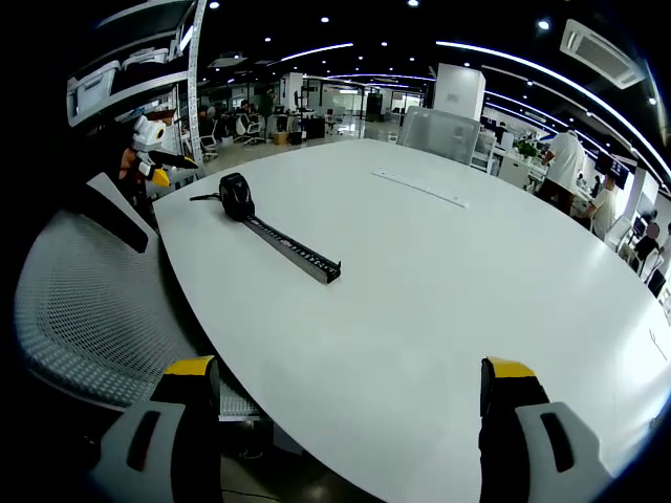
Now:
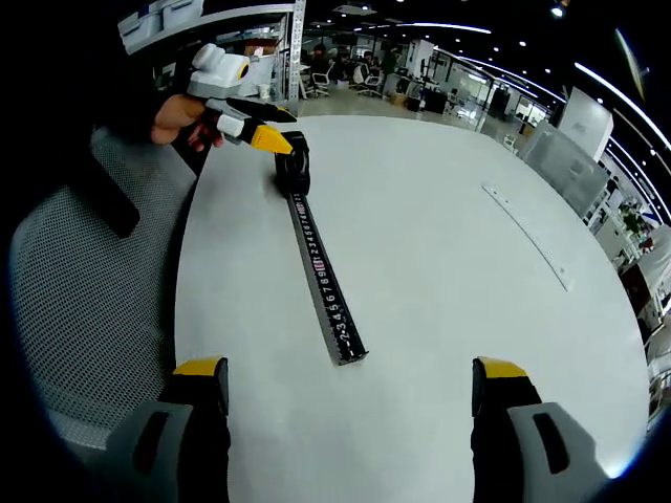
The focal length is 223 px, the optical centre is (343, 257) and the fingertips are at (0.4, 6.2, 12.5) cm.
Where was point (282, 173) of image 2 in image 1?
[231, 206]
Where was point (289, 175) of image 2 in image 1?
[239, 204]
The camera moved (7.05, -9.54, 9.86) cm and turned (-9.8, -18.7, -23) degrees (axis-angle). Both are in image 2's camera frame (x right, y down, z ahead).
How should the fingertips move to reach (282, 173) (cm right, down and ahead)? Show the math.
Match in image 1: (231, 206)
Lens distortion: too large to triangulate
Estimated depth ≈ 29.2 cm
Right of the camera ≈ -8.7 cm
Down from the camera ≈ -11.9 cm
Offset = (right, down, depth) − fingertips = (-8.7, -11.9, 29.2) − (0.4, 6.2, 12.5) = (-9.1, -18.1, 16.7) cm
Is that point where the fingertips would close? no
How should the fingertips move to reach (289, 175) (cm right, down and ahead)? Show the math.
Match in image 1: (239, 204)
Lens distortion: too large to triangulate
Estimated depth ≈ 28.5 cm
Right of the camera ≈ -7.4 cm
Down from the camera ≈ -11.2 cm
Offset = (right, down, depth) − fingertips = (-7.4, -11.2, 28.5) − (0.4, 6.2, 12.5) = (-7.8, -17.4, 16.0) cm
Is that point where the fingertips would close? no
